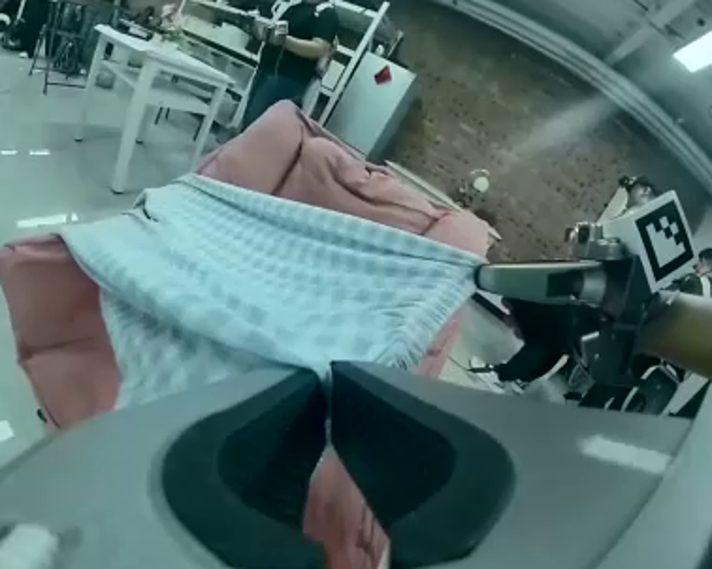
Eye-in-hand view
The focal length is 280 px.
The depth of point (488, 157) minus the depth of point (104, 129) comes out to 1.1 metres.
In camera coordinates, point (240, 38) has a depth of 2.2 metres.
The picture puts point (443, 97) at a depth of 2.5 metres.
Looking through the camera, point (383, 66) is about 2.0 metres away.
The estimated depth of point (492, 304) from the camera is 3.0 metres.
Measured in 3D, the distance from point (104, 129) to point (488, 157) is 3.5 metres.
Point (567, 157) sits 2.3 metres from the camera.
